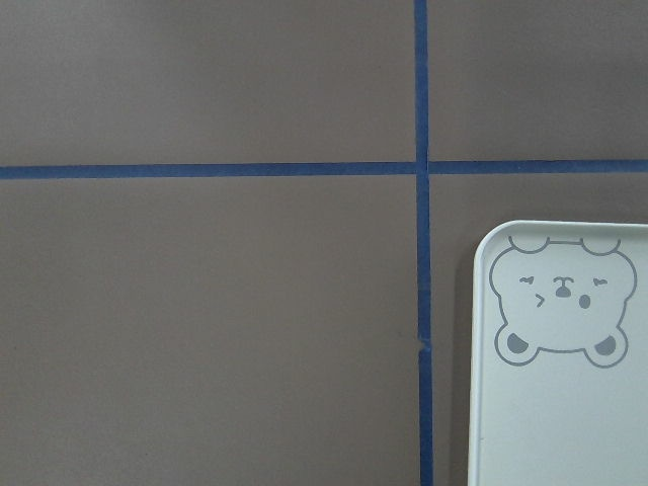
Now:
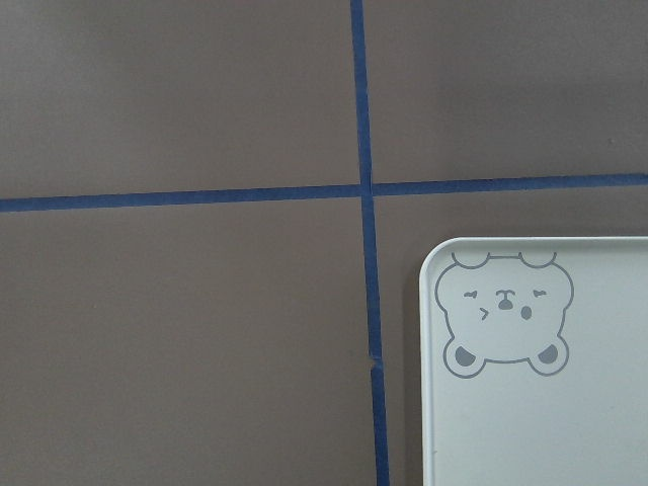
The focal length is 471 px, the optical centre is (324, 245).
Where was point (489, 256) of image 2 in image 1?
[548, 241]
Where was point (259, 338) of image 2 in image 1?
[307, 314]
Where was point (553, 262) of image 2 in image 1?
[616, 250]
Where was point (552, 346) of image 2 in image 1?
[610, 338]
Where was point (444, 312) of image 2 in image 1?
[498, 297]
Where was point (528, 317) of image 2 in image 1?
[586, 306]
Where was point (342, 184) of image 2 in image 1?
[397, 161]
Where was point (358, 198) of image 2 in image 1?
[414, 176]
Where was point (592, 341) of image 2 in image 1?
out of view
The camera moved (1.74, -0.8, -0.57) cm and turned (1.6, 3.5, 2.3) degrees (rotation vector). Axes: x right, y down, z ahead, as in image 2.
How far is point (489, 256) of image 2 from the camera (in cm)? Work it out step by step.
Same point in image 1: (548, 241)
Lens distortion: small
Without the rotation = (548, 241) rotated by (-1.6, -3.5, -2.3) degrees = (514, 246)
Disparity in x = 514 - 489 = 25 px
Pixels from centre = 514 - 324 = 190 px
Depth = (focal length × move right - pixels from centre × move ahead) / disparity = (471 × 1.74 - 190 × (-0.57)) / 25 = (819.54 - (-108.3)) / 25 = 927.84 / 25 = 37.1 cm
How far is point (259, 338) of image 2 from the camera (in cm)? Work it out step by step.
Same point in image 1: (307, 314)
Lens distortion: small
Without the rotation = (307, 314) rotated by (-1.6, -3.5, -2.3) degrees = (281, 329)
Disparity in x = 281 - 259 = 22 px
Pixels from centre = 281 - 324 = -43 px
Depth = (focal length × move right - pixels from centre × move ahead) / disparity = (471 × 1.74 - (-43) × (-0.57)) / 22 = (819.54 - 24.51) / 22 = 795.03 / 22 = 36.1 cm
